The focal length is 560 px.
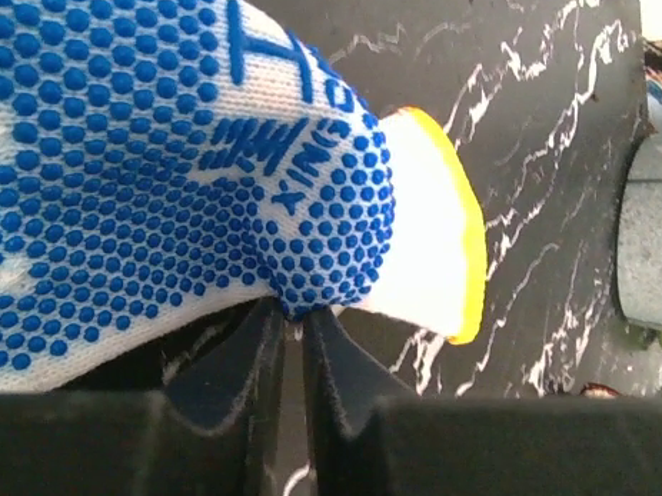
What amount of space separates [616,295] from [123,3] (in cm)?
40.4

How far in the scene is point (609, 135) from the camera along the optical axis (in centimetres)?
36.3

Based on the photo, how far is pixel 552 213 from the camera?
11.85 inches

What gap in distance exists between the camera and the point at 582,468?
0.03 meters

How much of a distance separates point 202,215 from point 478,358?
17.0 cm

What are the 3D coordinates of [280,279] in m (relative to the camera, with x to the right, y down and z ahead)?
(-0.012, 0.007, 0.130)

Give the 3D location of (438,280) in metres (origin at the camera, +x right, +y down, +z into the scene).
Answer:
(0.028, 0.009, 0.152)

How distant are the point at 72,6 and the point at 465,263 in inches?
4.54

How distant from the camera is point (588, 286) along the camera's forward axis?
0.36 meters

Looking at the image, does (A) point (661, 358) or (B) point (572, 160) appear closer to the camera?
(B) point (572, 160)

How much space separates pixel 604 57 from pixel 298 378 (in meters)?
0.29

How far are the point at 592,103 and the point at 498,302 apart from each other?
15.1 cm

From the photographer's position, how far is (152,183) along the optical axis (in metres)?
0.11

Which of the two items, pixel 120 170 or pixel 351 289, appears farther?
pixel 351 289

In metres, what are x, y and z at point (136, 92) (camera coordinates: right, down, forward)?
(-0.033, -0.027, 0.093)

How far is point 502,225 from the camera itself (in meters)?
0.26

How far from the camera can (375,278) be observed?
136mm

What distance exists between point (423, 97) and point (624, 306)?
28.5 centimetres

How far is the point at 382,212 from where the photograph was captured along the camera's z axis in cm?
13.0

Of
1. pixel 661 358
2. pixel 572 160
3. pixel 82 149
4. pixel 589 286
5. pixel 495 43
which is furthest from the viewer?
pixel 661 358

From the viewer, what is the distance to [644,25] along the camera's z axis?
0.42 metres

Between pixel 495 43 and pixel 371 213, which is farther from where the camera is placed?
pixel 495 43

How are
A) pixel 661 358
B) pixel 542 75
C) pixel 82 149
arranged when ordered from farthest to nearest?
pixel 661 358
pixel 542 75
pixel 82 149
